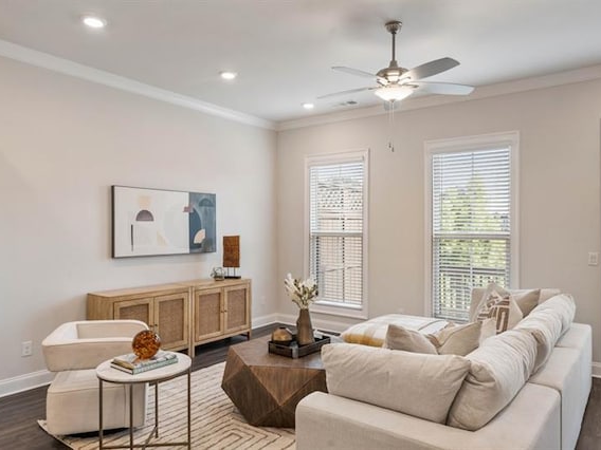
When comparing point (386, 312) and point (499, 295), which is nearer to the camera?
point (499, 295)

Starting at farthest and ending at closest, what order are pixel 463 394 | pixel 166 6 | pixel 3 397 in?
pixel 3 397 → pixel 166 6 → pixel 463 394

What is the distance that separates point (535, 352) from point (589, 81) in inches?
128

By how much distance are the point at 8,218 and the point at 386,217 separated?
13.0ft

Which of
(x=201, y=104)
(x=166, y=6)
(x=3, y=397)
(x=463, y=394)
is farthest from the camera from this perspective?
(x=201, y=104)

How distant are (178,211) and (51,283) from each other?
1.54 meters

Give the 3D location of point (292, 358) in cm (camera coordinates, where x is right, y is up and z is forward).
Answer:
(-6, -96, 320)

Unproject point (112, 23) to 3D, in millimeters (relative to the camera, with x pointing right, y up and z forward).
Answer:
(-1412, 1517, 3372)

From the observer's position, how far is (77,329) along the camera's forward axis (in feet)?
11.4

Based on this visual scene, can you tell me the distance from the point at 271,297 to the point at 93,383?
3.73 m

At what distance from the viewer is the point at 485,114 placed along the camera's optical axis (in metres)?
4.83

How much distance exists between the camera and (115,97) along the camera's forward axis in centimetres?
462

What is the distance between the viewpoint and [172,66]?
4247mm

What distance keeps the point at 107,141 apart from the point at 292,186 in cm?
271

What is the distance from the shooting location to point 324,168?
6210 millimetres

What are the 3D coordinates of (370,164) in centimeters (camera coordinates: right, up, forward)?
(91, 78, 571)

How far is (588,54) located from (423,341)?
3317 millimetres

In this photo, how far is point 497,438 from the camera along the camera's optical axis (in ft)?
5.35

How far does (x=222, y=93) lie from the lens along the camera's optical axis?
5.11m

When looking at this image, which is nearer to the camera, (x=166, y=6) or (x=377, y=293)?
(x=166, y=6)

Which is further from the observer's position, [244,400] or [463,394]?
[244,400]

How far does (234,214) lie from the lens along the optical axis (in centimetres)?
599

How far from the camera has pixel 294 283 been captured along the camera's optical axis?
3402 millimetres
